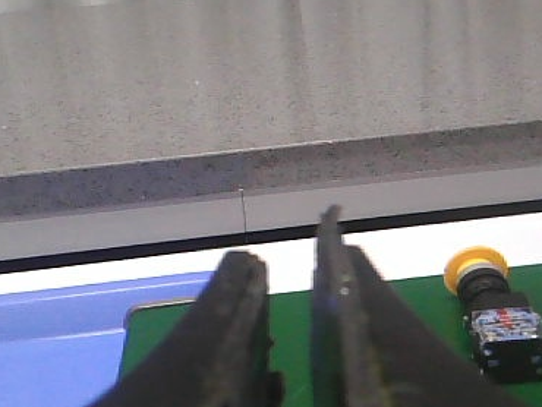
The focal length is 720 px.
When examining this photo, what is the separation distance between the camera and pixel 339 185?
64.4 cm

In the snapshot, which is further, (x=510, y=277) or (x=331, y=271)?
(x=510, y=277)

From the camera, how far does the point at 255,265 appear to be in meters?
0.112

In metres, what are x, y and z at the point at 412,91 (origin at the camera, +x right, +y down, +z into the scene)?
(0.141, -0.112, 0.708)

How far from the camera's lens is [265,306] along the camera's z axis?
111 mm

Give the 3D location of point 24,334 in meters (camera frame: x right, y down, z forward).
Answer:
(-0.187, 0.098, 0.567)

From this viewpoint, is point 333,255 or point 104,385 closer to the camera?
point 333,255

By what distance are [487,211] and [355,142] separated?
0.489 feet

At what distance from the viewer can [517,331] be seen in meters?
0.383

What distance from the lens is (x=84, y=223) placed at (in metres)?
0.649

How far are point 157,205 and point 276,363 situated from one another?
0.263m

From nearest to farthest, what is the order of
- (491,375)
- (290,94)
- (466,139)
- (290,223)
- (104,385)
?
(491,375) → (104,385) → (466,139) → (290,223) → (290,94)

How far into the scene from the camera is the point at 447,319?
1.432 ft

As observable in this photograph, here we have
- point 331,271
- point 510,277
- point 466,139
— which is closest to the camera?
point 331,271

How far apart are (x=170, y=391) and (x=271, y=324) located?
1.232ft

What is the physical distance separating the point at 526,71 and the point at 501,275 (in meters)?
0.361

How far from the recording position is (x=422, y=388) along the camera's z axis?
7.7cm

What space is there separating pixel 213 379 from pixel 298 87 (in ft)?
2.259

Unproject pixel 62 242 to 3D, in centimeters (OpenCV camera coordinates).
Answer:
(-18.7, 3.4, 65.9)

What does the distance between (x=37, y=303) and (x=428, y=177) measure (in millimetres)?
343

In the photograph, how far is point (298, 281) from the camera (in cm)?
60.7

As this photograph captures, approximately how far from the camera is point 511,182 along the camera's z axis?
0.654 meters

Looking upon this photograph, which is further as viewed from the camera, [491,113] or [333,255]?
[491,113]
